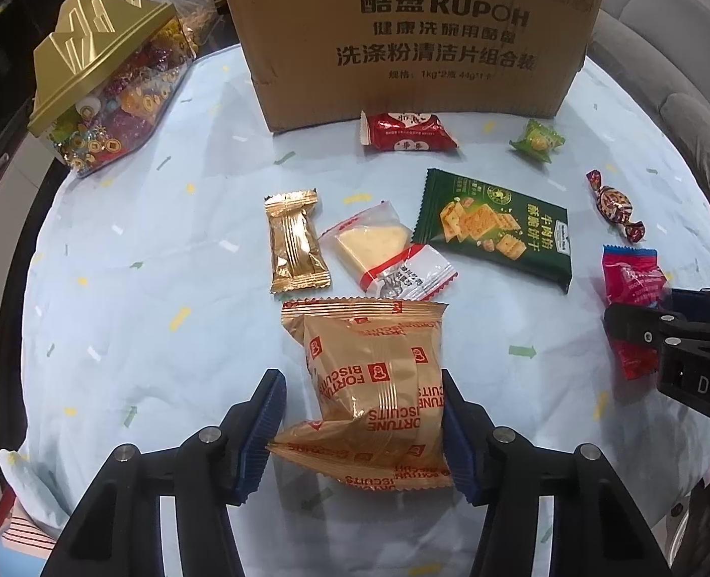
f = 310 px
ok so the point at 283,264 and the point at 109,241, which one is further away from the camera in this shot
the point at 109,241
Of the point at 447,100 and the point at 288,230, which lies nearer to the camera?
the point at 288,230
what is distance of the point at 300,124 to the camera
187 mm
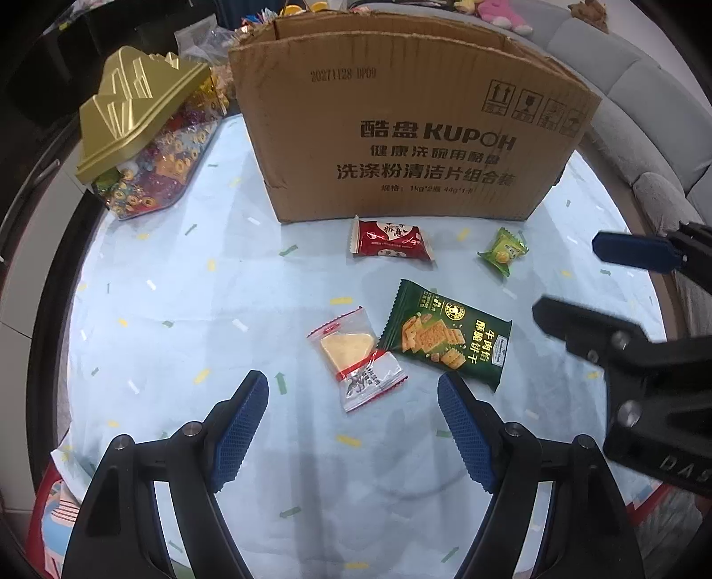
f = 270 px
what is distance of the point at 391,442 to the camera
154 mm
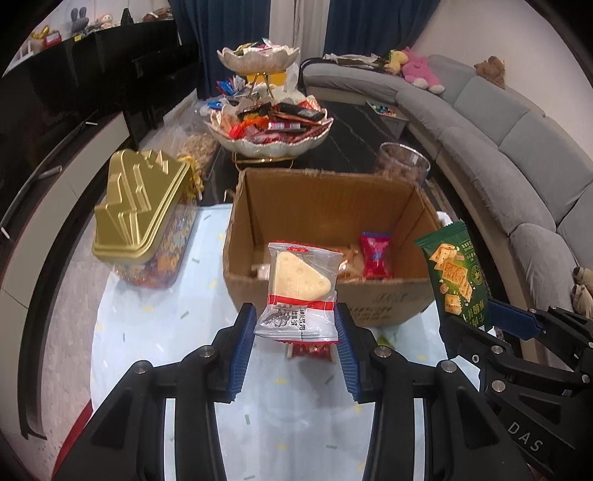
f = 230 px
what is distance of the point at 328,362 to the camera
276 mm
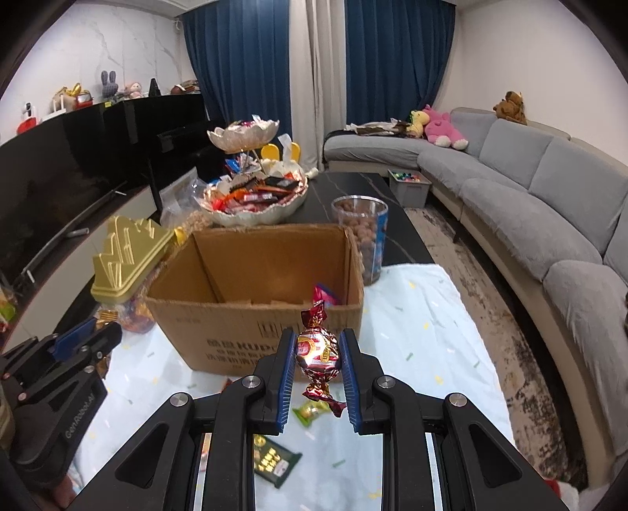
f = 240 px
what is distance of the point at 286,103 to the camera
2052 mm
